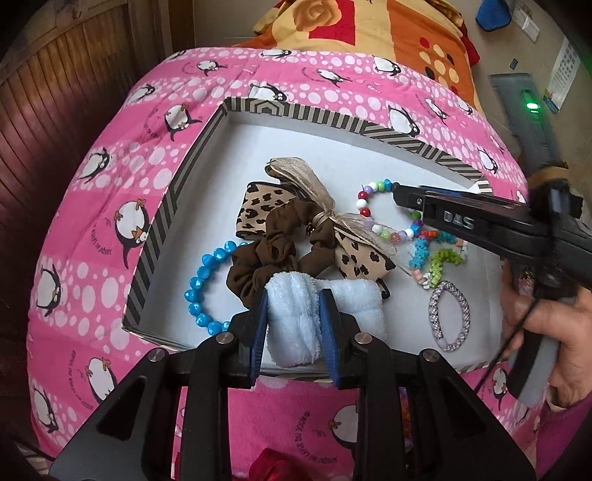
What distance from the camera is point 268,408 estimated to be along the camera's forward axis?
12.0 centimetres

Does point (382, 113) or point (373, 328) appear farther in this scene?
point (382, 113)

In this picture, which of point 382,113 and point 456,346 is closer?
point 456,346

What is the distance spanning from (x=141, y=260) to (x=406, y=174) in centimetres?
25.7

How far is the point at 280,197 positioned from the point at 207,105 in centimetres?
17.5

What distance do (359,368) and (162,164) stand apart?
224 millimetres

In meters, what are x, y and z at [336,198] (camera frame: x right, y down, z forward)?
(0.037, -0.038, 0.193)

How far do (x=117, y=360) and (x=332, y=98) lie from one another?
0.358 metres

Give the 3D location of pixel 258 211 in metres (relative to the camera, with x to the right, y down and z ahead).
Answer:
(-0.025, -0.023, 0.168)

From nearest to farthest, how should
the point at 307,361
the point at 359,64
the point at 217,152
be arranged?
the point at 307,361
the point at 217,152
the point at 359,64

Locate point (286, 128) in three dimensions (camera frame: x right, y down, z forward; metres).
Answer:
(-0.006, -0.121, 0.222)

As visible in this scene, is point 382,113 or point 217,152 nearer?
point 217,152

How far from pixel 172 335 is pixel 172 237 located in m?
0.069

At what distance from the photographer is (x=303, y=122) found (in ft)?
0.698

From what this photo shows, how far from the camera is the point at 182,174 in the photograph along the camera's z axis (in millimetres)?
150

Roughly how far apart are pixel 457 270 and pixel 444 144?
0.205 meters

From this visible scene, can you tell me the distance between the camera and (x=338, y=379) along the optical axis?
0.062 metres

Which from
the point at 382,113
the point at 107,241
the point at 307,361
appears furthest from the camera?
the point at 382,113

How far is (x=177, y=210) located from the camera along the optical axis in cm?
15.3

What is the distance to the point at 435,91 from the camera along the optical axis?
29.1 centimetres

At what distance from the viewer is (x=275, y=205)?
168 millimetres

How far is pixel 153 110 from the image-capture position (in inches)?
8.10

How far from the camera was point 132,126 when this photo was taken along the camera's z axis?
193 mm
